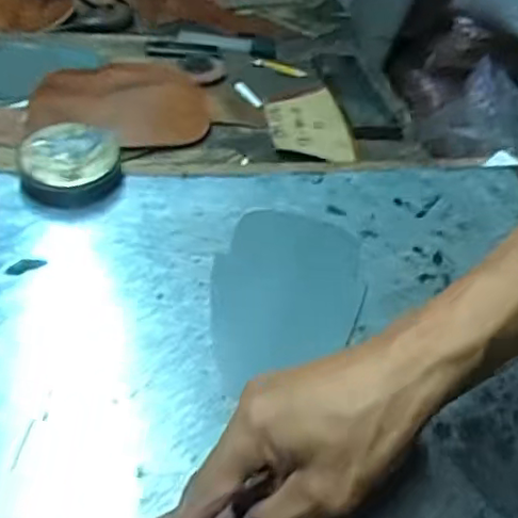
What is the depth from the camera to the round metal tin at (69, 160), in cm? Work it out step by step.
Opposite edges: (17, 166), (121, 166)
Real span across the line of sight ~ 8.2 cm
Span in pixels = 121 - 17 = 104 px
Focal length ~ 660 px
Distance from the camera = focal length * real span / span in pixels = 660 * 8.2 / 104 = 52.0 cm
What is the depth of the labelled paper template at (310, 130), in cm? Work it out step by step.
Opposite edges: (267, 124), (347, 125)
Real span across the line of sight ~ 7.8 cm
Span in pixels = sqrt((347 - 267)**2 + (125 - 124)**2) = 80 px
Distance from the camera = focal length * real span / span in pixels = 660 * 7.8 / 80 = 64.3 cm
